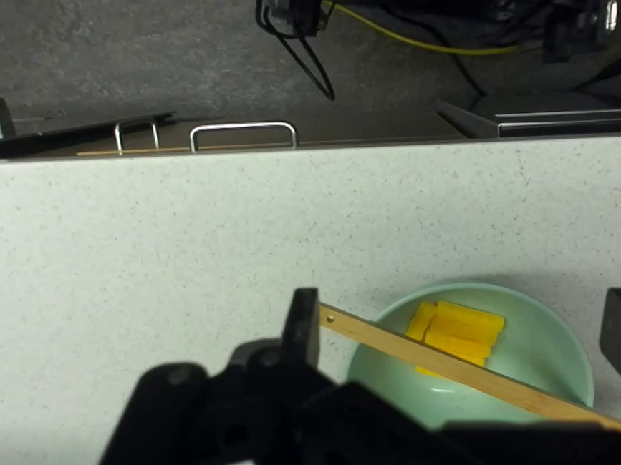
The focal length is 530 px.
Operator: When you look at this photo, can you tell me which of the two, point x=160, y=451 or point x=43, y=24, is positioned farther away from the camera that took it?
Robot: point x=43, y=24
Operator: Check which of point x=448, y=442 and point x=492, y=128 is farther from the camera.
Robot: point x=492, y=128
Operator: Is point x=610, y=79 more in the foreground than point x=412, y=317?
Robot: No.
Operator: Estimate how far from the lens point x=416, y=463 is. Give it in m. Leave out the unit.
Robot: 0.077
Operator: How far is point x=412, y=317 from point x=43, y=24? Give it in m. Leave out the unit.
Robot: 1.299
Operator: Give the 3D distance separating point x=416, y=463 and point x=448, y=442. Give it in m. Leave out the unit.
Robot: 0.008
